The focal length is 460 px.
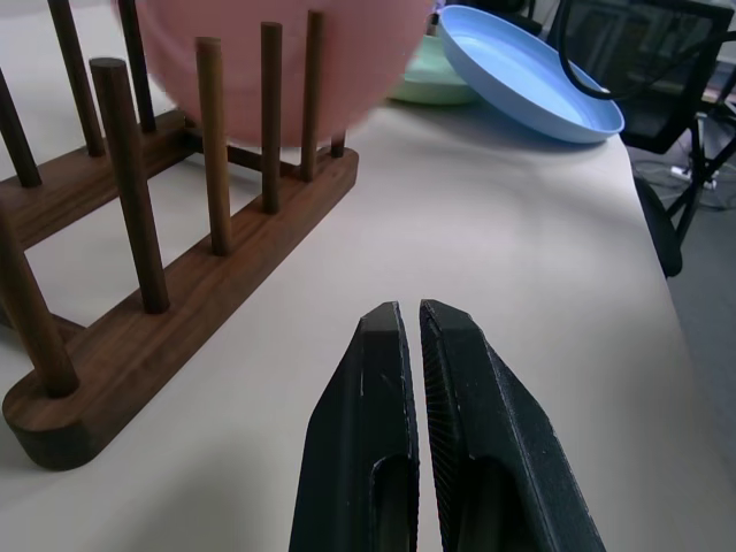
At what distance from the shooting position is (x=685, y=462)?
0.16 metres

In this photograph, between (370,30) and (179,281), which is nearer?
(179,281)

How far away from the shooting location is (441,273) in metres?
0.23

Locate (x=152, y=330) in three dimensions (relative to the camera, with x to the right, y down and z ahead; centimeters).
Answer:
(-7.0, 1.7, 14.5)

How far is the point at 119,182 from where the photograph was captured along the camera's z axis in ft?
0.41

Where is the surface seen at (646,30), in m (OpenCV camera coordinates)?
(0.652, -0.582, 1.045)

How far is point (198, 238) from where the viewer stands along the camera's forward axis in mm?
226

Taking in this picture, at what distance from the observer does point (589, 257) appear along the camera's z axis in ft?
0.85

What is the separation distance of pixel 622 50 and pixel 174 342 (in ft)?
4.24

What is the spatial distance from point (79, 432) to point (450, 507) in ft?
0.35

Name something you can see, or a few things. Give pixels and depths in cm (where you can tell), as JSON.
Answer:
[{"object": "blue plate", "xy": [529, 75], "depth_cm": 47.6}, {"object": "green plate", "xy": [428, 81]}]

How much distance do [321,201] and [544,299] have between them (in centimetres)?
12.4

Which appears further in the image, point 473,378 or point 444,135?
point 444,135

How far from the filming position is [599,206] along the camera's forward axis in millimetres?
310

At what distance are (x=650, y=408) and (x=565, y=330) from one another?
0.151ft

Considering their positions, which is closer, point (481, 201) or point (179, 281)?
point (179, 281)

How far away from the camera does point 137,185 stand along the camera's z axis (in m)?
0.13

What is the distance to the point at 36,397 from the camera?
0.396ft
